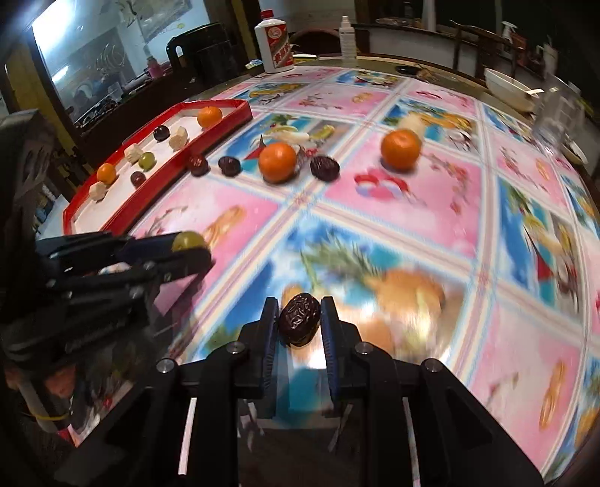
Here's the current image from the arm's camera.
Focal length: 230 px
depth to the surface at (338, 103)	28 cm.
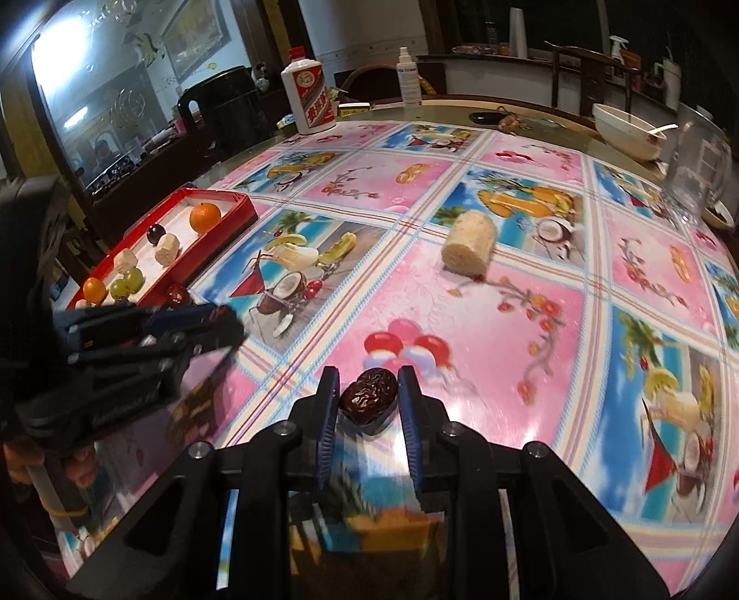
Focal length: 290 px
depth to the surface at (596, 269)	15 cm.
